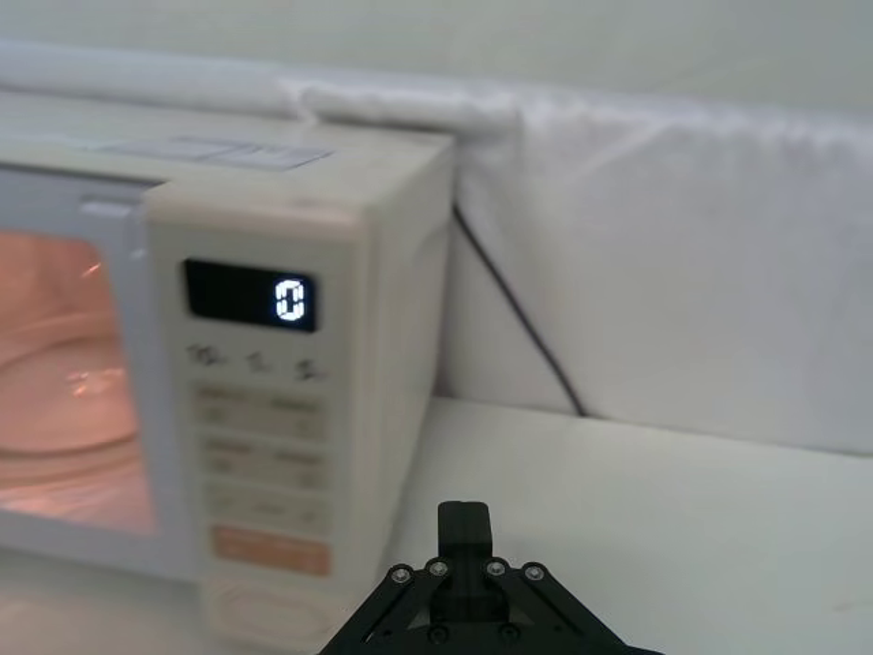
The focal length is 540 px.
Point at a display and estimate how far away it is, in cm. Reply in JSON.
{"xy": [238, 294], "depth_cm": 19.9}
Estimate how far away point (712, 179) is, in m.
0.42
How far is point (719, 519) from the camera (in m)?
0.42
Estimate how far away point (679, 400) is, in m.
0.52
